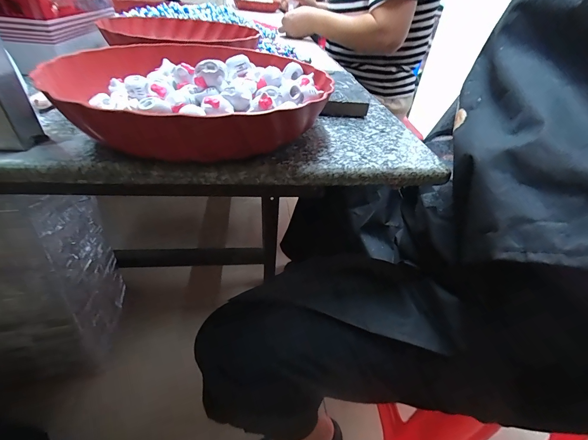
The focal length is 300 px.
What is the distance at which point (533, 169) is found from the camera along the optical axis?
6.72 inches

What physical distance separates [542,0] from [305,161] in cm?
19.7

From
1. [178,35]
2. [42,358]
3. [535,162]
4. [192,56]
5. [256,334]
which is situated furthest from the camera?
[42,358]

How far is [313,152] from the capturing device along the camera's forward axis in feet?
0.879

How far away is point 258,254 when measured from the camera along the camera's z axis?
968 millimetres

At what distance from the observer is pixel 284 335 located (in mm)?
318

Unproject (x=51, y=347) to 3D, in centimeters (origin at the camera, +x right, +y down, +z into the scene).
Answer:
(-54.0, 28.4, 65.8)

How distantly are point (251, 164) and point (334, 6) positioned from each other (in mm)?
749

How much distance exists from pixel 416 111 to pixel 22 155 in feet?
4.520

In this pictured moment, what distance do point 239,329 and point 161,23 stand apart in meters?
0.578

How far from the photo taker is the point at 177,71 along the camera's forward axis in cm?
26.2

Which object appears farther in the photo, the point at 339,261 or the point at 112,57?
the point at 339,261

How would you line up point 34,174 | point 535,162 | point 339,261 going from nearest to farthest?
point 535,162 → point 34,174 → point 339,261

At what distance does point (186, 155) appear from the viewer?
218 mm

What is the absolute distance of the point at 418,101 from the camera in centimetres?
128.7

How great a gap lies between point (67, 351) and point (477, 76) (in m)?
0.910

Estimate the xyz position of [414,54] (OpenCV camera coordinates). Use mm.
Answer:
(332, -454, 811)

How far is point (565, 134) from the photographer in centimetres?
16.8

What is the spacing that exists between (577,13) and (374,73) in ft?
2.252

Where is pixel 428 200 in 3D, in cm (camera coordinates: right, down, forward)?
(14.7, -2.1, 32.2)

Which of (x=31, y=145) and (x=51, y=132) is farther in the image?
(x=51, y=132)

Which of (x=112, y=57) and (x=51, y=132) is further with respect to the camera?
(x=112, y=57)

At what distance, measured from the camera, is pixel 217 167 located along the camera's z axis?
0.769 feet
